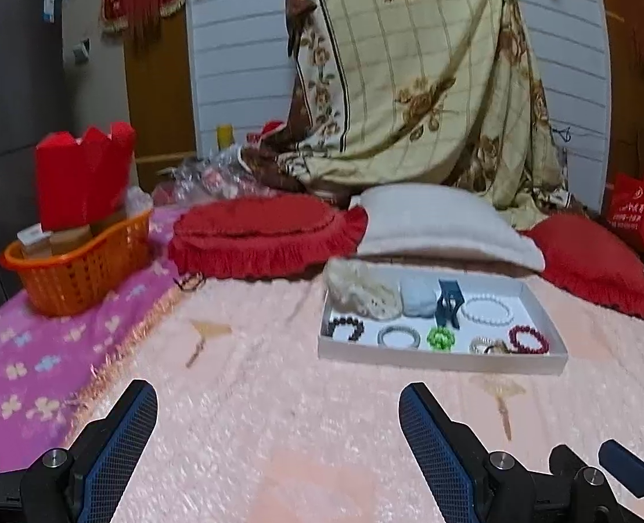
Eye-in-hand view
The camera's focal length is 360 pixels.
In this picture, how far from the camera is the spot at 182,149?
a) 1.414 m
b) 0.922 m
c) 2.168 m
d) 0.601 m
a
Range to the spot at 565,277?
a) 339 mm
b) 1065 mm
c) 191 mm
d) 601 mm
d
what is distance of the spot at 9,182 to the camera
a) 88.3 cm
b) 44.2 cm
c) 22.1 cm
a
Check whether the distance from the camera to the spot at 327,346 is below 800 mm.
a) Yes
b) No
a
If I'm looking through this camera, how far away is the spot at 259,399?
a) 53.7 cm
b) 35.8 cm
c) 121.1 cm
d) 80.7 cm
b
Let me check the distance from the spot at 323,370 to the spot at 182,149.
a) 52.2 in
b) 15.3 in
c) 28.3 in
a
